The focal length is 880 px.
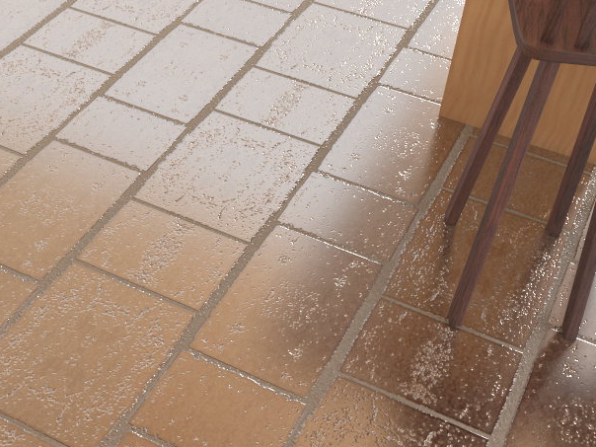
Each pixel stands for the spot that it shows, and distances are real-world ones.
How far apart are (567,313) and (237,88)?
4.56 feet

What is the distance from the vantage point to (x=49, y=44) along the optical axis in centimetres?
324

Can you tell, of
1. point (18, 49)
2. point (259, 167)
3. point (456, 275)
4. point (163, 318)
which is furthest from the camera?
point (18, 49)

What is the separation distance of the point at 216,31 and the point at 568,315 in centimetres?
174

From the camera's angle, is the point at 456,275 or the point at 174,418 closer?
the point at 174,418

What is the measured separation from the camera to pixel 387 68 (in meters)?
3.26

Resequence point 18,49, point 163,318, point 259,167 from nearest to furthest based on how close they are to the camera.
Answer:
point 163,318 < point 259,167 < point 18,49

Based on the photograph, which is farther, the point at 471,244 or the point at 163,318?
the point at 471,244

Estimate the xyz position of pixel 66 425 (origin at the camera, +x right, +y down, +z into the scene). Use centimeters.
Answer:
(-56, 49, 207)

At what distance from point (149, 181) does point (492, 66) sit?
115 centimetres

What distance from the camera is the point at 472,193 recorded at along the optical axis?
279 centimetres

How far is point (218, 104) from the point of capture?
3040 millimetres

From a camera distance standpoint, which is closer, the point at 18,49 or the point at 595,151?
the point at 595,151

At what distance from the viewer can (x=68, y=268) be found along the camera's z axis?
2437 millimetres

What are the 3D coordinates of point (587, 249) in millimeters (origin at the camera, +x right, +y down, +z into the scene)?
(713, 65, 2223)

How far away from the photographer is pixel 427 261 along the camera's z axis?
8.40ft

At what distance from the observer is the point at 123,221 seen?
259 cm

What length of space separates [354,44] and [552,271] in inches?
49.1

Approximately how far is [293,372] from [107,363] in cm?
48

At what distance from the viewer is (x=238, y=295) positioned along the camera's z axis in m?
2.41

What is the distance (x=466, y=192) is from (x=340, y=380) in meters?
0.70

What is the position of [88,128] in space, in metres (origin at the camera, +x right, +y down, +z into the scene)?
(-0.70, -0.32, 2.90)

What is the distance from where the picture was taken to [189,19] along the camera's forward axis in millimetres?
3421
